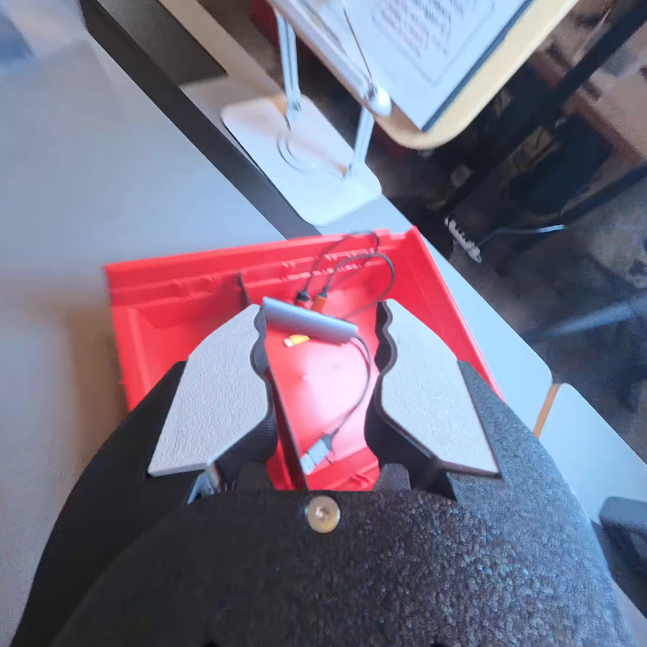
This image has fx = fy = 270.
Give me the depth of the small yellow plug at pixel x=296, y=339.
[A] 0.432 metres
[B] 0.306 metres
B
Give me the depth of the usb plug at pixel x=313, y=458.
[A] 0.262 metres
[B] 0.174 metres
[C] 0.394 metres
A
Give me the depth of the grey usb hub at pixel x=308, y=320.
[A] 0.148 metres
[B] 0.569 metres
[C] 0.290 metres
C
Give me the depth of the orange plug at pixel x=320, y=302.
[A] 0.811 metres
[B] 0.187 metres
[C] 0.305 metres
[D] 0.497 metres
C
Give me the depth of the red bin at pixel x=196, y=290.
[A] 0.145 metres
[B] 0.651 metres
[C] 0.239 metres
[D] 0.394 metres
C
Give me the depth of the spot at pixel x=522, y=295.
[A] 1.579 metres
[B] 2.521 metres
A
